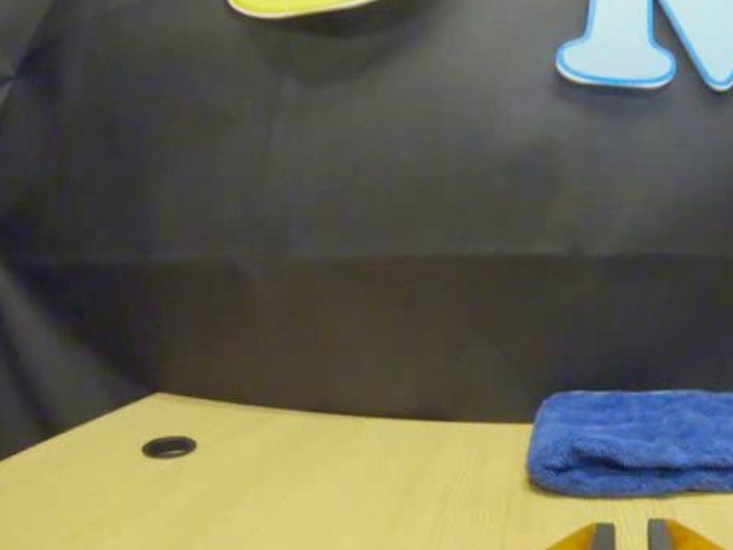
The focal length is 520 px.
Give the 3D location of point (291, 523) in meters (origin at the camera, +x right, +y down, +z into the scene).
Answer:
(-0.069, 0.176, 0.308)

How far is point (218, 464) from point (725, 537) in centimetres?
39.4

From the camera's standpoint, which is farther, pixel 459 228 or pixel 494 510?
pixel 459 228

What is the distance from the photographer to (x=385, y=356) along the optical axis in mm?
520

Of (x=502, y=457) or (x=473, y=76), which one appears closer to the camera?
(x=502, y=457)

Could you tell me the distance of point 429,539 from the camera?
27.9 centimetres

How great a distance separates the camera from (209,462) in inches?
16.38

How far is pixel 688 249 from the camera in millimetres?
416

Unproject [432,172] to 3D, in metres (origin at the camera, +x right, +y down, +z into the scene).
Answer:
(0.059, -0.111, 0.489)

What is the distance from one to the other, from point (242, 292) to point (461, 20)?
39.2 centimetres

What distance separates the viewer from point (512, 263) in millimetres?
470

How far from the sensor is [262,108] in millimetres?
547

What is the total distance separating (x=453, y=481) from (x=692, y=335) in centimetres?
28.7

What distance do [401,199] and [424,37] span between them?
0.197m

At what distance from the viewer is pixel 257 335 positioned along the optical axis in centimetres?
56.5

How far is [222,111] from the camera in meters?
0.559

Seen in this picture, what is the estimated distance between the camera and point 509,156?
1.529 feet

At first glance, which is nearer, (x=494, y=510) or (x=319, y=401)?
(x=494, y=510)

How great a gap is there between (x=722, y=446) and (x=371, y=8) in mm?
597

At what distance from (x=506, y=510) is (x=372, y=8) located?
55.8 centimetres

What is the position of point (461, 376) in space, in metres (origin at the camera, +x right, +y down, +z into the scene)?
(0.092, 0.114, 0.499)
